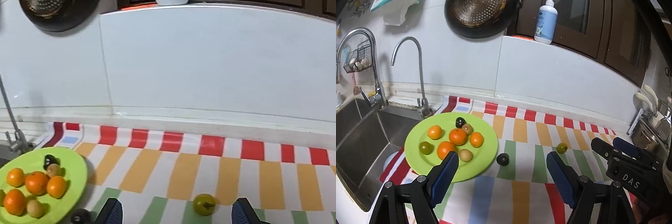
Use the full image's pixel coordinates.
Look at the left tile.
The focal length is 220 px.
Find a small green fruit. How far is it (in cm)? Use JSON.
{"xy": [204, 204], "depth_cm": 26.5}
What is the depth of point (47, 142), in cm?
44.7
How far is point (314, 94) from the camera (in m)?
0.330
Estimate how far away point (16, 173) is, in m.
0.305
